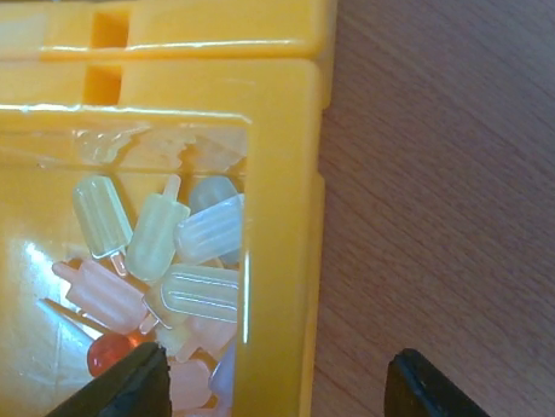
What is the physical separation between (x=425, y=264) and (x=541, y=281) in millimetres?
31

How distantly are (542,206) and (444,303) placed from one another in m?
0.038

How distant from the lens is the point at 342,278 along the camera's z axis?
142 mm

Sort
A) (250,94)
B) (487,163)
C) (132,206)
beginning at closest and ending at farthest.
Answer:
1. (250,94)
2. (487,163)
3. (132,206)

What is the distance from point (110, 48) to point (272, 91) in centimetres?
2.8

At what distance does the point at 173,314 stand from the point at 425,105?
10.0 centimetres

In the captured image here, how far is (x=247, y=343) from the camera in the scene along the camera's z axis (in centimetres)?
7.2

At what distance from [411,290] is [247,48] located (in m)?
0.093

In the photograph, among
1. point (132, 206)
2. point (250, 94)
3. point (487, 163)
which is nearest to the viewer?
point (250, 94)

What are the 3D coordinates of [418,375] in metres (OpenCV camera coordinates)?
(0.026, 0.030, 0.086)

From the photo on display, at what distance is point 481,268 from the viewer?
0.438 ft

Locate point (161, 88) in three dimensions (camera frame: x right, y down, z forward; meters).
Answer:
(-0.018, -0.019, 0.074)

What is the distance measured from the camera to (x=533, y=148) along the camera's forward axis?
0.132 metres

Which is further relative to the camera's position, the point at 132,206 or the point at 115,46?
the point at 132,206

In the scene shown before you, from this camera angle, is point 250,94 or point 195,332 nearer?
point 250,94

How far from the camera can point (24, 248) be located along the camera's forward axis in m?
0.169

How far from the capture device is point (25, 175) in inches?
6.66

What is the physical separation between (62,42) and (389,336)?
112 millimetres

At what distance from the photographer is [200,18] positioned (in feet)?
0.238

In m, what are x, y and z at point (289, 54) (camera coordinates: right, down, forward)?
(0.002, -0.023, 0.070)

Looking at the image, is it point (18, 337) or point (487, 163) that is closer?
point (487, 163)

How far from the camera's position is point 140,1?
75 mm

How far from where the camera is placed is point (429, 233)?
0.137m
